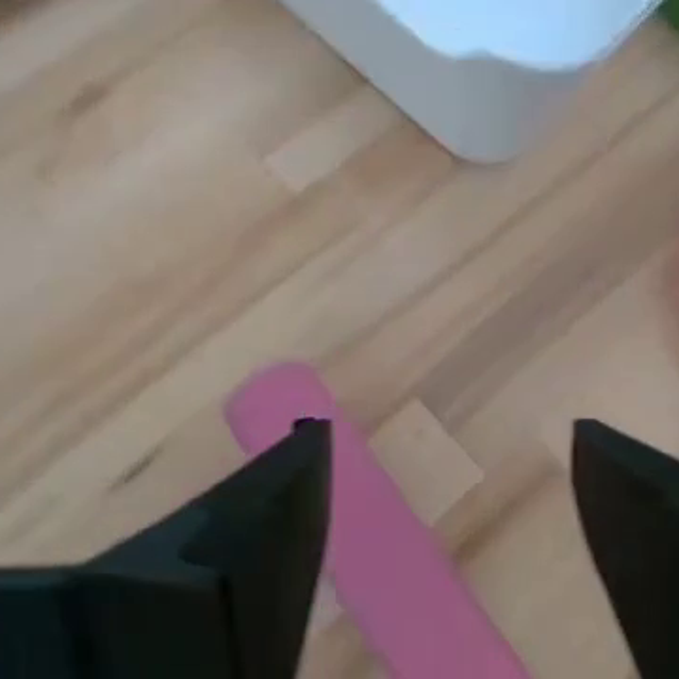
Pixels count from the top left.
Q1. How far must I push the gripper forward so the fingertips line up with the long pink plastic stapler at 359,519? No need to be exact.
A1. 5 cm

Q2. side-to-side offset of the long pink plastic stapler at 359,519 from fingertips
No need to be exact.
A2. left by 2 cm

